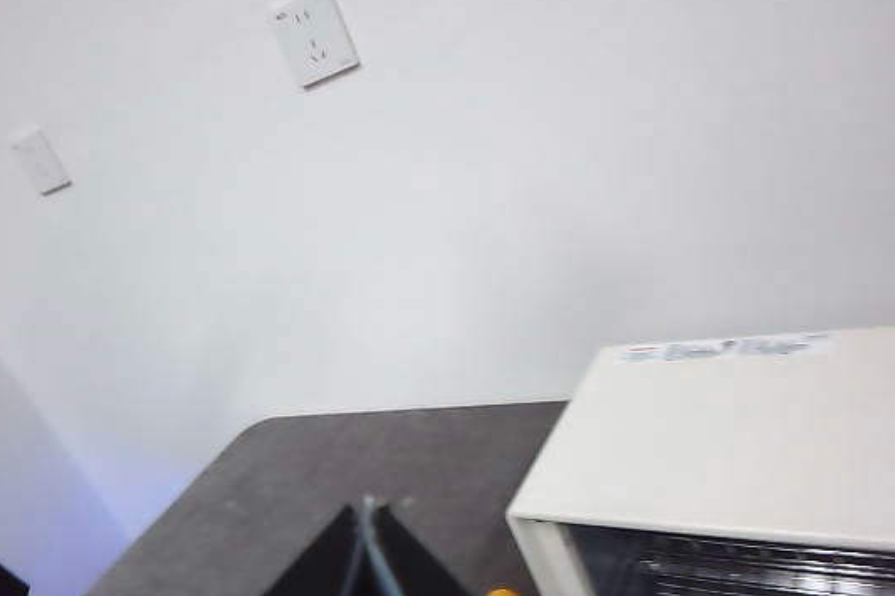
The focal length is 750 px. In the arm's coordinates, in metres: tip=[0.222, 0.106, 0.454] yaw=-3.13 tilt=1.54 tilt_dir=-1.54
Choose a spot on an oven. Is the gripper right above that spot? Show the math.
Oven: at (727, 462)
Spot straight below the gripper: below the picture
Error right in the picture ≈ 0.154 m
Error up in the picture ≈ 0.291 m
Picture right, in the arm's axes = (cos(yaw), sin(yaw)) = (cos(-3.13), sin(-3.13)) = (-1.000, -0.012)
Picture up, in the arm's axes = (-sin(yaw), cos(yaw)) = (0.012, -1.000)
Move = error right × picture right + error up × picture up = 0.154 × (-1.000, -0.012) + 0.291 × (0.012, -1.000) = (-0.151, -0.293) m
Goal = tip + move = (0.222, 0.106) + (-0.151, -0.293) = (0.071, -0.187) m
Length of the move = √((-0.151)² + (-0.293)²) = 0.330 m
Lined up (within 0.02 m)? 0.330 ≥ 0.02, so no
